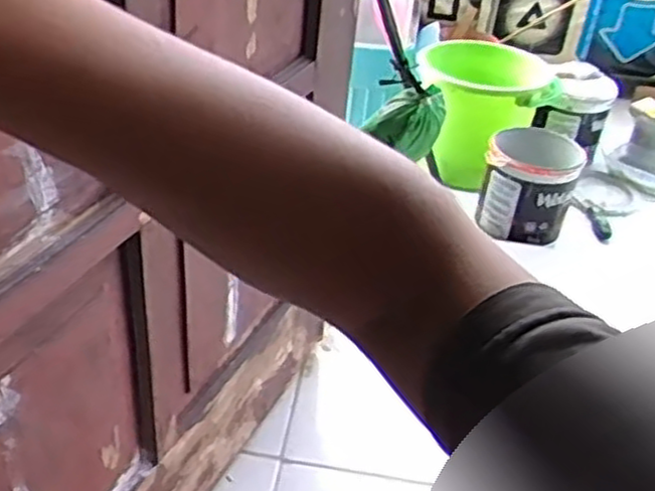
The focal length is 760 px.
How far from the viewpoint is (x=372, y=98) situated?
1746 mm

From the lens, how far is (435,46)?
1.86 meters

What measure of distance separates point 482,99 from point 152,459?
3.620ft

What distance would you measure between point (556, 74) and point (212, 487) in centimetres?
133.4

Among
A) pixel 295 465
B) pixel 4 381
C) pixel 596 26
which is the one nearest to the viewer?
pixel 4 381

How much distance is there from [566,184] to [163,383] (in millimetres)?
1060

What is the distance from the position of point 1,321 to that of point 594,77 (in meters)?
1.76

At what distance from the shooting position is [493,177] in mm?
1540

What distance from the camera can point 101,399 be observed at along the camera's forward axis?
0.66 m

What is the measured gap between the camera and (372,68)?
1703 millimetres

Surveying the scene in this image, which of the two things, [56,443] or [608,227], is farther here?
[608,227]

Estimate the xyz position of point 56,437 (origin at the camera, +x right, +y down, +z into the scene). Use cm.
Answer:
(-22.2, 15.7, 61.0)

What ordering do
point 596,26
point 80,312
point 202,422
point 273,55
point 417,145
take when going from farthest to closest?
1. point 596,26
2. point 417,145
3. point 202,422
4. point 273,55
5. point 80,312

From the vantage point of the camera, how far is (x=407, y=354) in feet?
0.99

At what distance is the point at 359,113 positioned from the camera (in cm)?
179.8

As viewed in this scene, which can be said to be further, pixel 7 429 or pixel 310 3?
pixel 310 3

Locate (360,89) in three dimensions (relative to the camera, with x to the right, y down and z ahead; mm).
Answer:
(76, -359, 1741)

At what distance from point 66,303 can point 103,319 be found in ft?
0.22

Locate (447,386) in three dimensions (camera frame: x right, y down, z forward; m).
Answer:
(0.047, 0.055, 0.297)

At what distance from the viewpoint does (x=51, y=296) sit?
0.52 metres

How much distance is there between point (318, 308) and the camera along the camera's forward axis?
314 millimetres

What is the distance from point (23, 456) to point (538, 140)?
133.2 cm

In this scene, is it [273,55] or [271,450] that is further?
[271,450]
